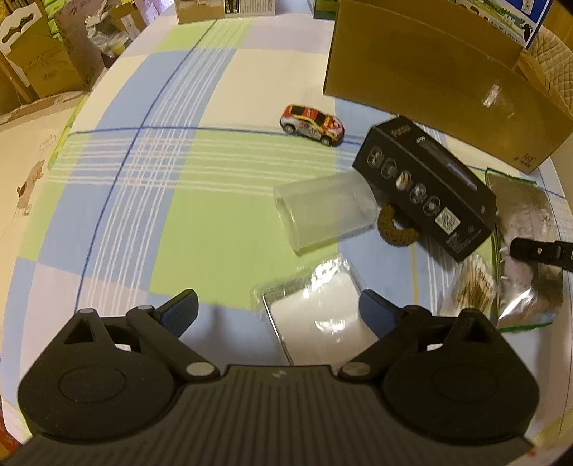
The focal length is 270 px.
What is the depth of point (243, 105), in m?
0.273
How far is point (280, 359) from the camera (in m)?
0.174
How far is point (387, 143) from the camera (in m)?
0.185
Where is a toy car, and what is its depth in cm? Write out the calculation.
Pixel: (311, 123)
Edge pixels: (281, 114), (344, 134)
Apparent size = √((344 − 281)² + (134 − 114)²) = 66 px
Real size ≈ 6.5 cm
Depth = focal length × real size / apparent size = 270 × 6.5 / 66 = 26.6 cm
